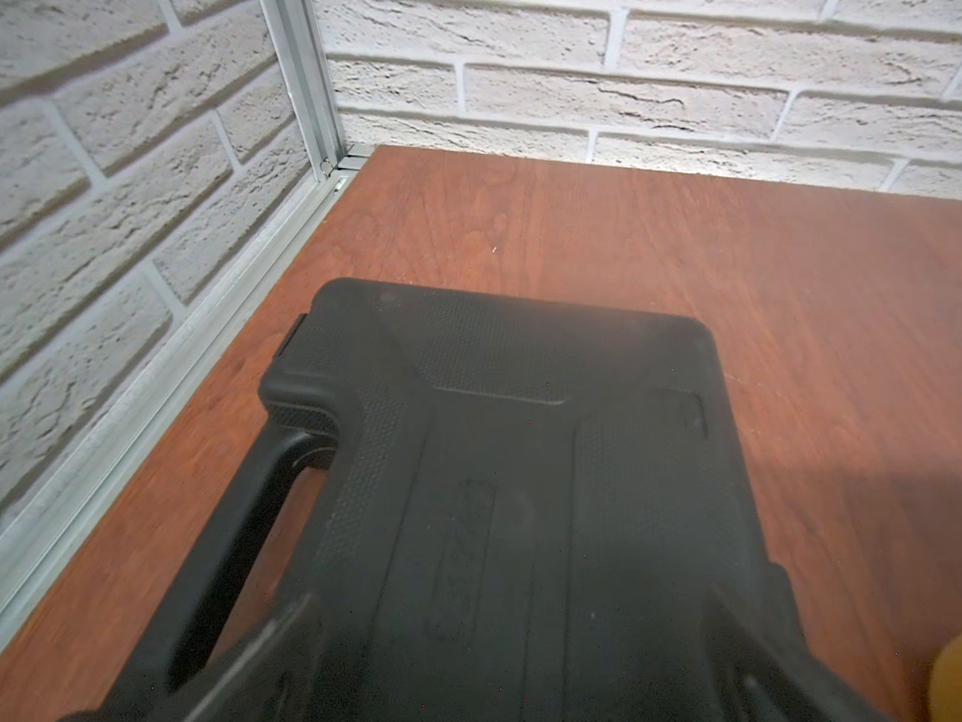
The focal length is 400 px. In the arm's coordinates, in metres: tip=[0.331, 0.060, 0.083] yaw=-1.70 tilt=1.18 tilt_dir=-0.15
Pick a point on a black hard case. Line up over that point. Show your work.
Black hard case: at (508, 438)
Where the gripper would land: (512, 618)
Error right in the picture: about -0.002 m
Error up in the picture: about 0.052 m
Picture right, in the arm's axes = (cos(yaw), sin(yaw)) = (cos(-1.70), sin(-1.70)) = (-0.129, -0.992)
Picture up, in the arm's axes = (-sin(yaw), cos(yaw)) = (0.992, -0.129)
Move = error right * picture right + error up * picture up = -0.002 * (-0.129, -0.992) + 0.052 * (0.992, -0.129) = (0.052, -0.005) m
Target = tip + move = (0.331, 0.060) + (0.052, -0.005) = (0.383, 0.055) m
Distance to move = sqrt(0.052^2 + (-0.005)^2) = 0.052 m
Lined up before moving (within 0.02 m)? 0.052 >= 0.02, so no
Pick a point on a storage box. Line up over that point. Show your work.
Storage box: at (548, 506)
Where the gripper would land: (512, 618)
Error right in the picture: about 0.011 m
Error up in the picture: about 0.029 m
Picture right, in the arm's axes = (cos(yaw), sin(yaw)) = (cos(-1.70), sin(-1.70)) = (-0.129, -0.992)
Picture up, in the arm's axes = (-sin(yaw), cos(yaw)) = (0.992, -0.129)
Move = error right * picture right + error up * picture up = 0.011 * (-0.129, -0.992) + 0.029 * (0.992, -0.129) = (0.027, -0.015) m
Target = tip + move = (0.331, 0.060) + (0.027, -0.015) = (0.358, 0.045) m
Distance to move = sqrt(0.027^2 + (-0.015)^2) = 0.031 m
Lined up before moving (within 0.02 m)? 0.031 >= 0.02, so no
